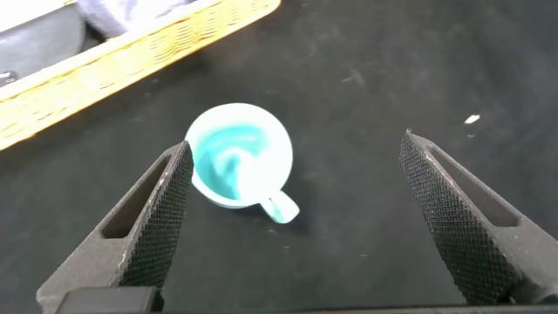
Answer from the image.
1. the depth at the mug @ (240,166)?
Depth: 11.8 inches.
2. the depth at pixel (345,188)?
Depth: 12.4 inches.
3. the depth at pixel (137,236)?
Depth: 2.9 inches.
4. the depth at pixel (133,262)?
Depth: 2.8 inches.
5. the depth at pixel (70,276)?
Depth: 2.6 inches.
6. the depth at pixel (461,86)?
Depth: 15.0 inches.
